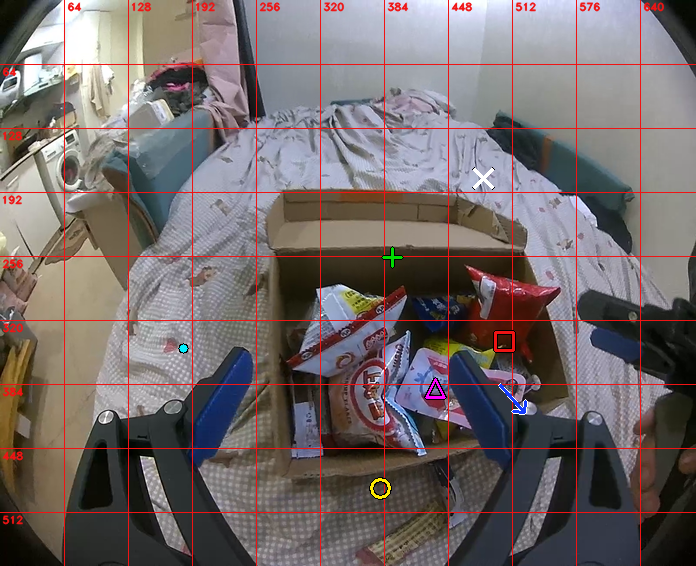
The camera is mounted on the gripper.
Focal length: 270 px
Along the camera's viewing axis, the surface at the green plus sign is 9.9 inches out.
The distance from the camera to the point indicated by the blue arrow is 2.4 inches.
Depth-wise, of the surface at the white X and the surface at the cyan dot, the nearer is the surface at the cyan dot.
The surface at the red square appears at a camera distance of 8.8 inches.
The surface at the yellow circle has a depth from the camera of 7.6 inches.
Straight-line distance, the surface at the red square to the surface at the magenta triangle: 3.2 inches.
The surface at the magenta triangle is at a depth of 8.4 inches.
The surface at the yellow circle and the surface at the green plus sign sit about 8.8 inches from each other.
